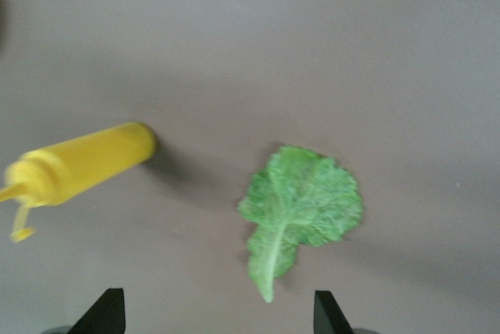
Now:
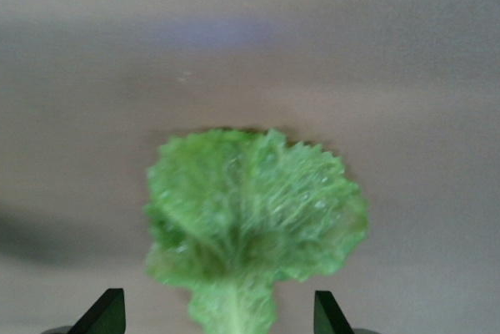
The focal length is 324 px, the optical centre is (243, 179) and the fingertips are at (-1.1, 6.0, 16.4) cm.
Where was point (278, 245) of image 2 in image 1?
[313, 213]
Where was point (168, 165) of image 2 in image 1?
[282, 156]
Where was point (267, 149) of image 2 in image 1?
[324, 165]
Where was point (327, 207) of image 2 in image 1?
[341, 204]
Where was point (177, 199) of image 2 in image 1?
[277, 173]
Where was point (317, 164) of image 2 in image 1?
[344, 180]
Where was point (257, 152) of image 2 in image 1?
[320, 165]
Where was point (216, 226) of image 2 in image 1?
[288, 193]
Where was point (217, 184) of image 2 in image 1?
[294, 175]
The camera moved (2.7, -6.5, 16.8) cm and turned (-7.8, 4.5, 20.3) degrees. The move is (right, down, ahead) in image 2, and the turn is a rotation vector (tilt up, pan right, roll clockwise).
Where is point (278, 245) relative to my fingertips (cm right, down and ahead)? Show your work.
Match in image 1: (313, 213)
Lens distortion: small
With the camera's turn undone = (313, 213) rotated by (7.8, -4.5, -20.3) degrees = (287, 148)
Shift in y = 148 - 245 = -97 px
Pixels from centre = 148 - 179 = -31 px
Depth = (focal length * move down - pixels from centre * move ahead) / shift = (324 * (-6.5) - (-31) * 16.8) / (-97) = (-2106 - (-520.8)) / (-97) = -1585.2 / (-97) = 16.3 cm
Right of the camera = (x - centre x) * depth / focal length = (278 - 243) * 16.3 / 324 = 1.8 cm
Down from the camera = (y - centre y) * depth / focal length = (245 - 179) * 16.3 / 324 = 3.3 cm
From the fingertips = (right, down, depth) - fingertips = (1.8, 3.3, 16.3) - (-1.1, 6.0, 16.4) = (2.9, -2.7, -0.1) cm
Between the fingers? no
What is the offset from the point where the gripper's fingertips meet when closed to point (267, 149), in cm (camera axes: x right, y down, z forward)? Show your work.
Match in image 1: (324, 165)
Lens distortion: small
With the camera's turn undone = (324, 165) rotated by (7.8, -4.5, -20.3) degrees = (282, 99)
Shift in y = 99 - 149 = -50 px
Pixels from centre = 99 - 179 = -80 px
Depth = (focal length * move down - pixels from centre * move ahead) / shift = (324 * (-6.5) - (-80) * 16.8) / (-50) = (-2106 - (-1344)) / (-50) = -762 / (-50) = 15.2 cm
Right of the camera = (x - centre x) * depth / focal length = (267 - 243) * 15.2 / 324 = 1.1 cm
Down from the camera = (y - centre y) * depth / focal length = (149 - 179) * 15.2 / 324 = -1.4 cm
From the fingertips = (right, down, depth) - fingertips = (1.1, -1.4, 15.2) - (-1.1, 6.0, 16.4) = (2.2, -7.4, -1.2) cm
Between the fingers? no
